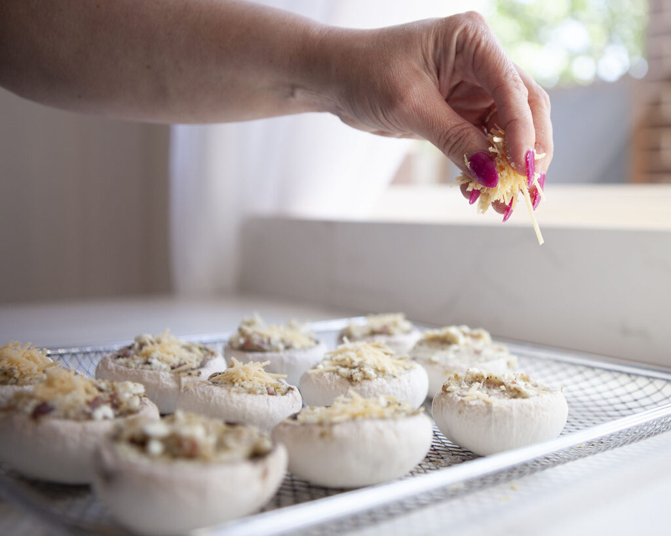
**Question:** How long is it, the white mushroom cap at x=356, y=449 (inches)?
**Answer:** About 1.9 inches

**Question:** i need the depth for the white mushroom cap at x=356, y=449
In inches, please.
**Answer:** About 13.3 inches

